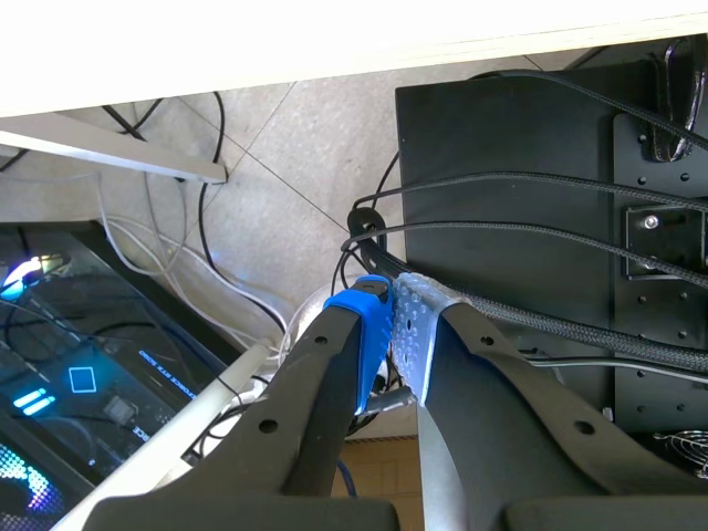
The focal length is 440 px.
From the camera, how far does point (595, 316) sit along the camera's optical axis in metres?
0.352

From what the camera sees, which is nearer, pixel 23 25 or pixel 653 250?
pixel 23 25

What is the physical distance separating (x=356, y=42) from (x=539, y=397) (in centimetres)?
10.0

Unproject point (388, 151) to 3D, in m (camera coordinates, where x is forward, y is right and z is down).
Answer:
(0.840, 0.061, -0.238)

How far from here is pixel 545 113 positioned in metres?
0.333

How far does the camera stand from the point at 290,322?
0.906m

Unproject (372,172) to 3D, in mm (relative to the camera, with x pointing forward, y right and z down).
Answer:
(849, 30, -199)

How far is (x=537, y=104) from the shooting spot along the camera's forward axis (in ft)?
1.091

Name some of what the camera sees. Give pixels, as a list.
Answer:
- black case (531,217)

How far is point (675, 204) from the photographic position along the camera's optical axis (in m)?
0.315

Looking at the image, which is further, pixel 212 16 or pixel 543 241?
pixel 543 241

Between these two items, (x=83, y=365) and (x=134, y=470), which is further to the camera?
(x=83, y=365)

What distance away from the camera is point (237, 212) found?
0.887 metres

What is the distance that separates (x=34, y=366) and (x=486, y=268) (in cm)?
72.5

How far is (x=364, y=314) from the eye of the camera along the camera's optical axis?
10.0 cm

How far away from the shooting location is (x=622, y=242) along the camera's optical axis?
0.333 m

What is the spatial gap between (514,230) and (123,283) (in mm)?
732

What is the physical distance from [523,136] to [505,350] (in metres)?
0.300
